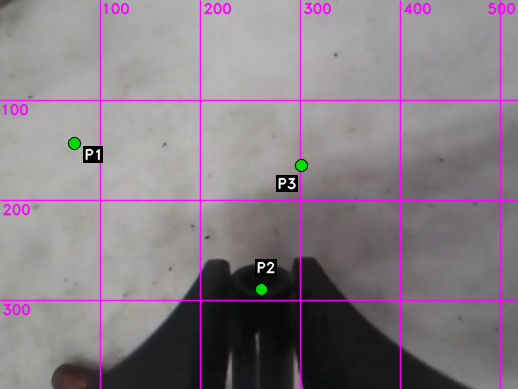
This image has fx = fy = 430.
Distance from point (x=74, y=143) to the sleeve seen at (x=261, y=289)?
8.4 cm

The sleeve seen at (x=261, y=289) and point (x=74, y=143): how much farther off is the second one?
3.6 cm

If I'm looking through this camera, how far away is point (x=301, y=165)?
12.8 cm

